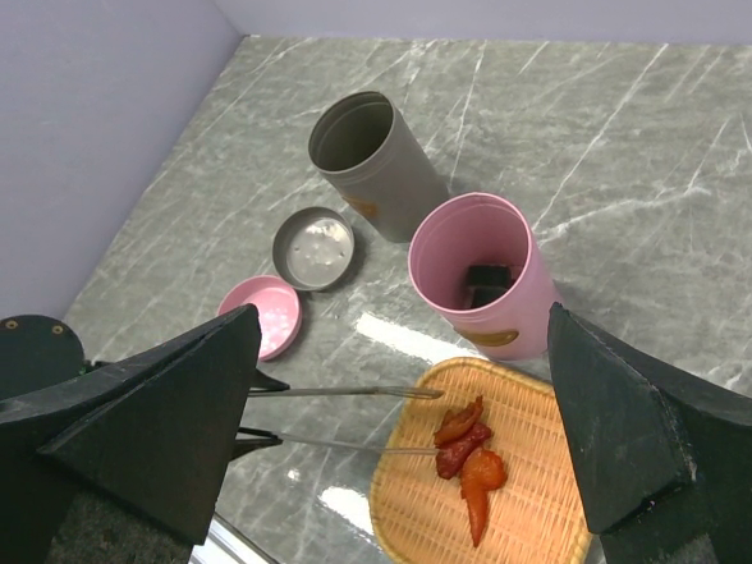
Could you tell me how far to the left or right the grey cylindrical container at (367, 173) is from the fingers? Measure in mm.
Left by 48 millimeters
How much farther forward along the gripper's axis is the grey cylindrical container than the fingertips? Measure in mm.
About 303 millimeters
Robot self-check: advance 60 millimeters in gripper direction; still short of the orange woven tray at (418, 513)?
No
Relative to my fingertips, how far to the side is the orange woven tray? Measure in mm.
Right by 5 millimeters
